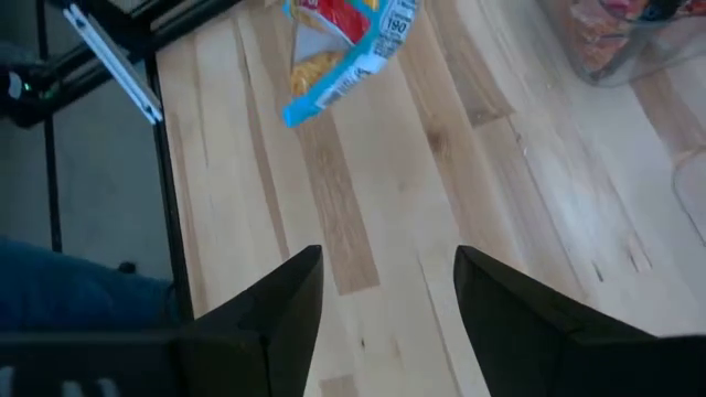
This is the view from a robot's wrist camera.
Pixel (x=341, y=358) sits 35 cm from the camera.
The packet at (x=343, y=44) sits 20 cm from the camera.
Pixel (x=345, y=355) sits 35 cm from the camera.
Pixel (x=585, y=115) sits 31 cm from the camera.
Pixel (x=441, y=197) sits 34 cm from the camera.
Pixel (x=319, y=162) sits 39 cm from the camera.
